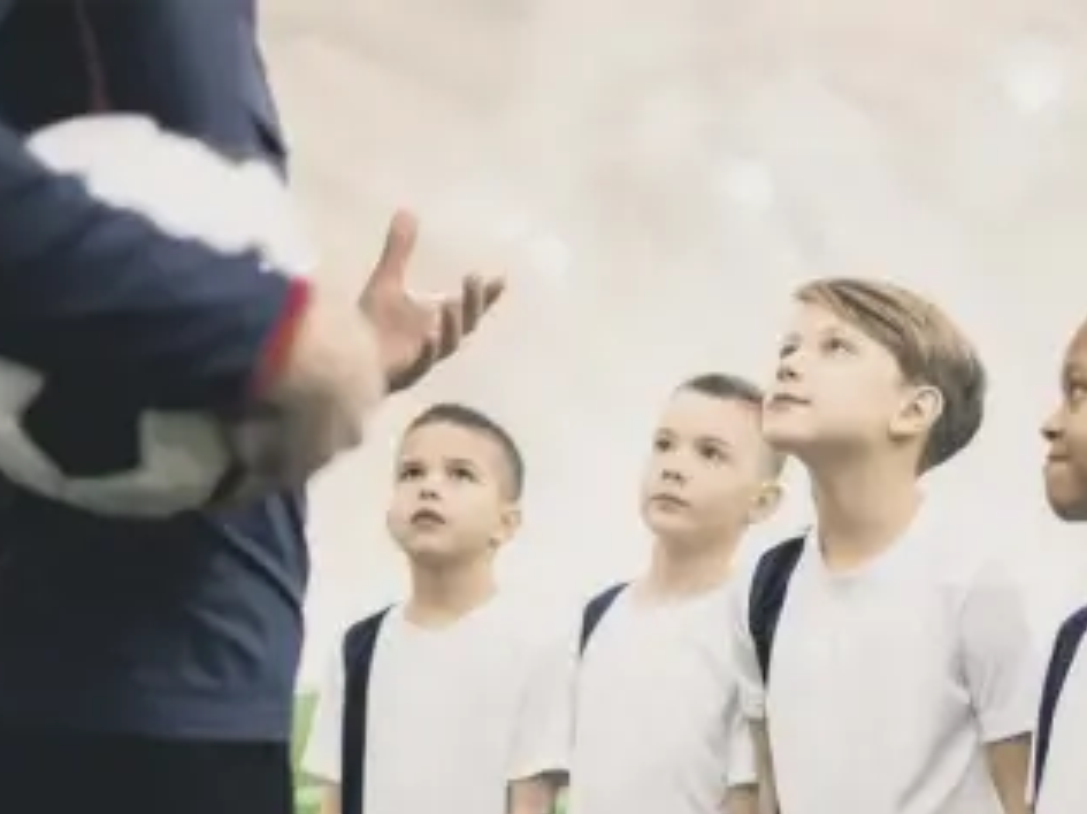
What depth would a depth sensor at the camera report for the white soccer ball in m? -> ~1.66 metres
